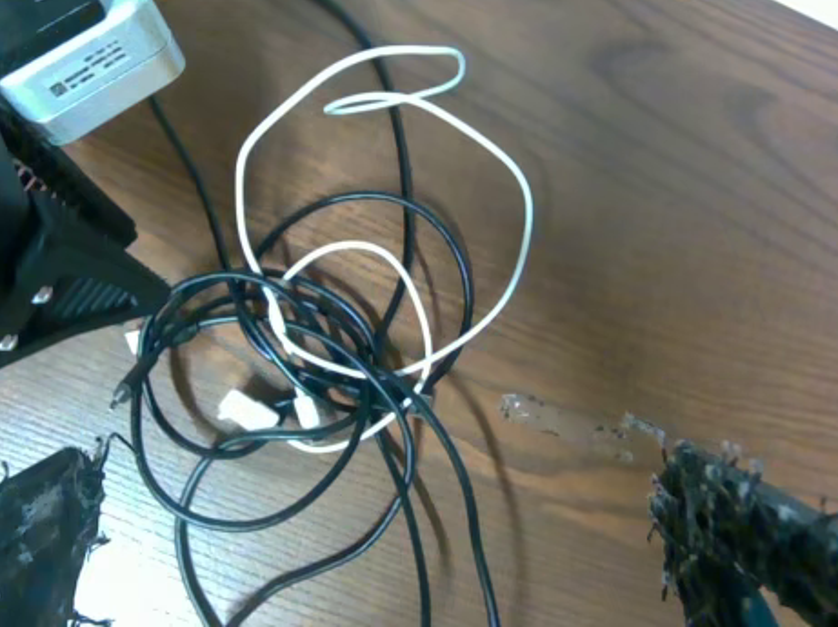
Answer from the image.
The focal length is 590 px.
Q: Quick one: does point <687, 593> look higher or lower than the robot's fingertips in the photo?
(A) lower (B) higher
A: A
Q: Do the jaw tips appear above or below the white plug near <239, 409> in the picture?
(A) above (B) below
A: B
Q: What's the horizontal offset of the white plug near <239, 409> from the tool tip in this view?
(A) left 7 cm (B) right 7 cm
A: A
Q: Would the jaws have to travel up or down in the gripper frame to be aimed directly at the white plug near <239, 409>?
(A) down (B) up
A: A
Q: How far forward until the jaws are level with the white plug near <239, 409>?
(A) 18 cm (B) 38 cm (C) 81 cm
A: A
